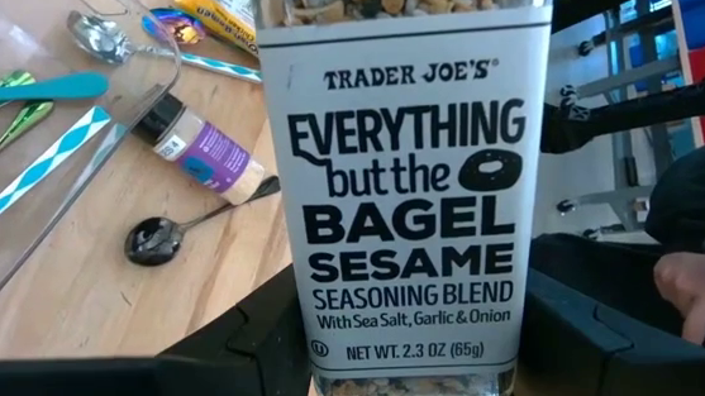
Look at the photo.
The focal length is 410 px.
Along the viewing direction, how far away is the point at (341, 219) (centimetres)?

6.8 cm.

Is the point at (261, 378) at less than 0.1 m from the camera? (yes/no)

Yes

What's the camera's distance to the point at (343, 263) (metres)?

Maybe 0.072 m.

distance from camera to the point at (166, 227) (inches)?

The depth is 13.2 in.

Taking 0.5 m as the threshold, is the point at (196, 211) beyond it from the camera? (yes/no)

No

